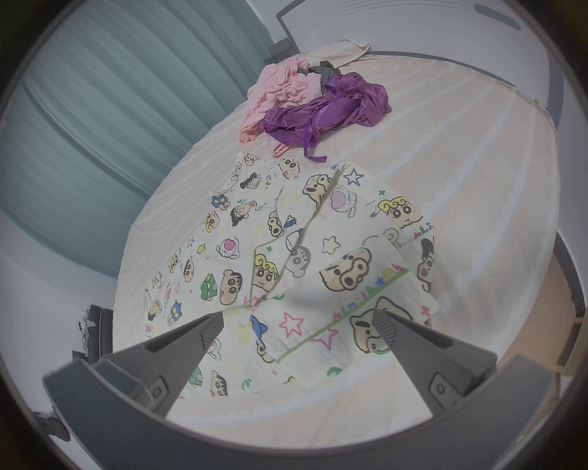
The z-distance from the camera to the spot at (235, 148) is 0.450 m.
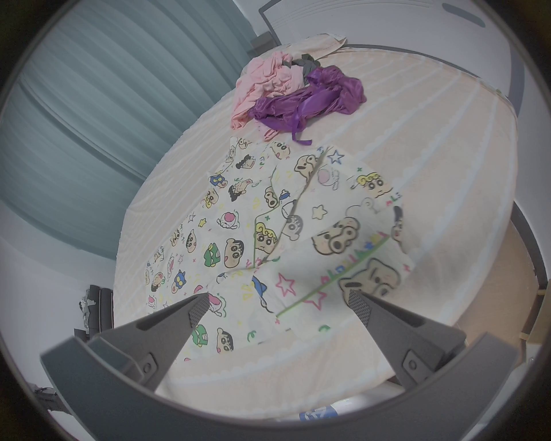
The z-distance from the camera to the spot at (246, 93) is 0.377 m.
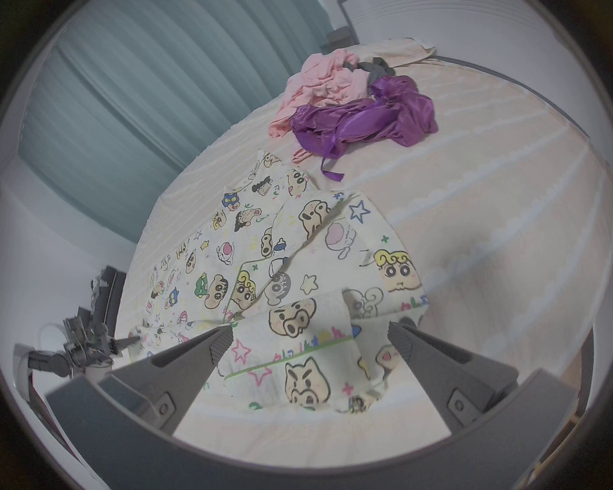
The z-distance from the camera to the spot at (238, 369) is 0.142 m.
